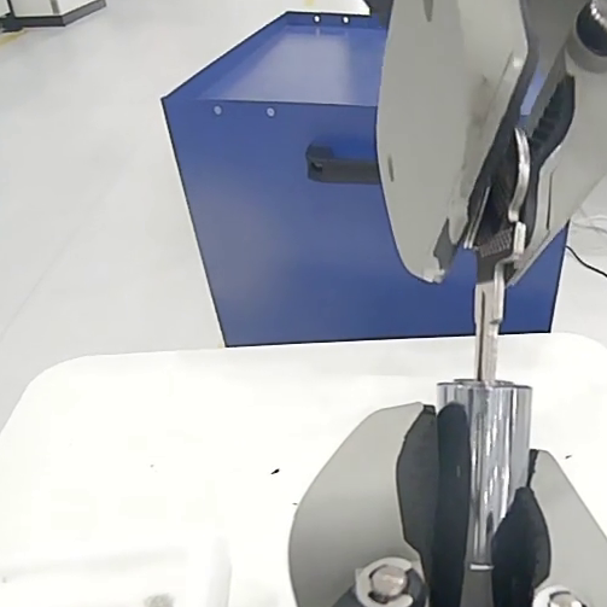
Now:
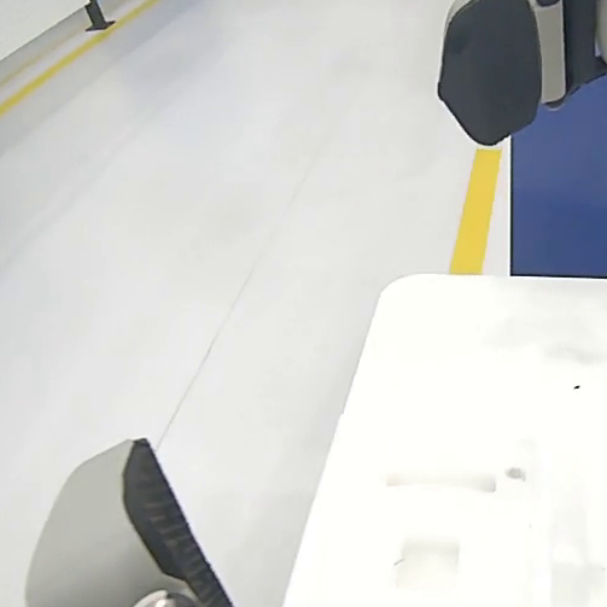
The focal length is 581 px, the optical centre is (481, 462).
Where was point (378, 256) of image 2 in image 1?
[130, 353]
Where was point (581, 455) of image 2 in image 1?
[270, 558]
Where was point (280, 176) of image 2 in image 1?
[14, 276]
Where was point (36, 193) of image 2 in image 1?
out of view
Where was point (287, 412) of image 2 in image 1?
hidden
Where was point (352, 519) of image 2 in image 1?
out of view
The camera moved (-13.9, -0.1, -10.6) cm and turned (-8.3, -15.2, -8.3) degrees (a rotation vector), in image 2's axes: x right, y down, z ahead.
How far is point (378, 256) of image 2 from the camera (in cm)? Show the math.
Same point in image 1: (130, 353)
Lens distortion: too large to triangulate
Estimated depth ≈ 178.2 cm
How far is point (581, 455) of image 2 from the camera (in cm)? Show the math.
Same point in image 1: (270, 558)
Lens distortion: small
With the camera's turn undone = (270, 558) rotated by (8.3, 15.2, 8.3) degrees = (429, 451)
Disparity in x = 429 − 581 = -152 px
Pixels from centre = 429 − 481 = -52 px
Depth = (focal length × move right − pixels from centre × move ahead) ÷ disparity = (581 × (-13.9) − (-52) × (-10.6)) ÷ (-152) = (-8075.9 − 551.2) ÷ (-152) = -8627.1 ÷ (-152) = 56.8 cm
